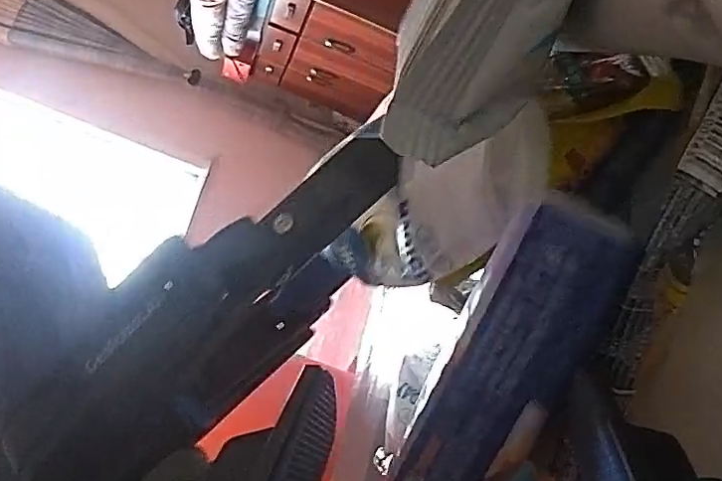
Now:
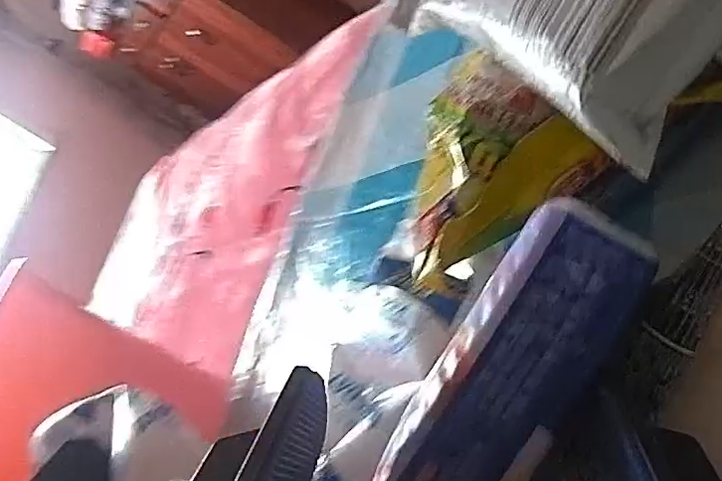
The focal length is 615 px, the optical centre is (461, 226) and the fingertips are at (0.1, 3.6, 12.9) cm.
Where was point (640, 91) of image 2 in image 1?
[452, 97]
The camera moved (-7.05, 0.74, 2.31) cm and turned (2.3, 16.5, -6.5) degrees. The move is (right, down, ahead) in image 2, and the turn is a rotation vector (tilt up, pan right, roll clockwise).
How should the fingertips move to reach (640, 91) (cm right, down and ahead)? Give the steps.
Same point in image 1: (452, 97)
Lens distortion: small
With the camera's turn undone = (452, 97) rotated by (-2.3, -16.5, 6.5) degrees = (284, 107)
Shift in x = 284 − 640 = -356 px
Pixels from centre = 284 − 461 = -177 px
Depth = (focal length × move right − pixels from centre × move ahead) ÷ shift = (615 × (-7.05) − (-177) × 2.31) ÷ (-356) = (-4335.75 − (-408.87)) ÷ (-356) = -3926.88 ÷ (-356) = 11.0 cm
Right of the camera ≈ 3.4 cm
Down from the camera ≈ -2.5 cm
Offset = (right, down, depth) − fingertips = (3.4, -2.5, 11.0) − (0.1, 3.6, 12.9) = (3.3, -6.1, -1.9) cm
Between the fingers? no
